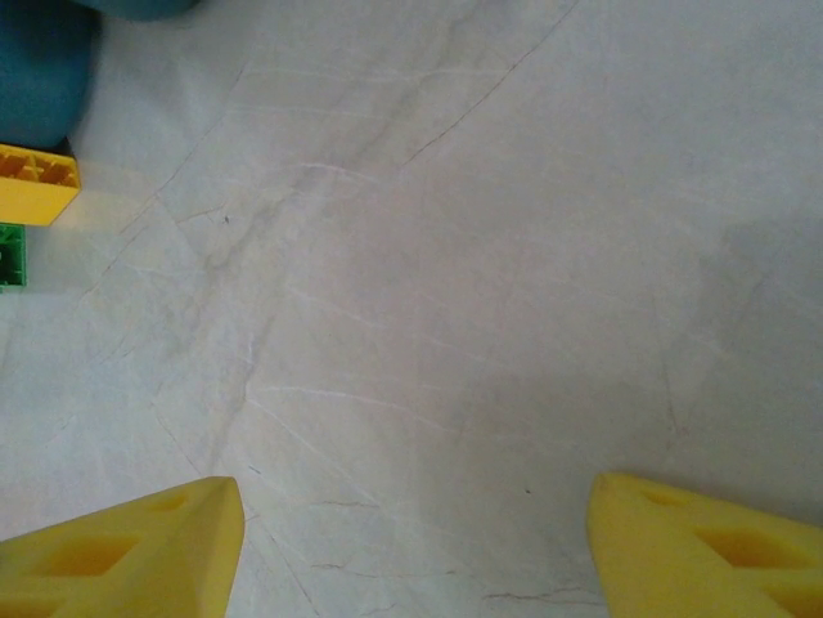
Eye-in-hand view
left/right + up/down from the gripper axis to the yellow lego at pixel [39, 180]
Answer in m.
left 0.151 / up 0.030
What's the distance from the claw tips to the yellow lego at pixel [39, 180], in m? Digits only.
0.206
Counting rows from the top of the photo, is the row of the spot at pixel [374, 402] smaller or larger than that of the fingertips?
smaller
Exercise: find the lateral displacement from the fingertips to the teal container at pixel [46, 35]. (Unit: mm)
left 132
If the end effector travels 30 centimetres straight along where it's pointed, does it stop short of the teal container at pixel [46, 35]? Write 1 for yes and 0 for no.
0
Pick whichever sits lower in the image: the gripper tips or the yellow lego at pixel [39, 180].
the gripper tips
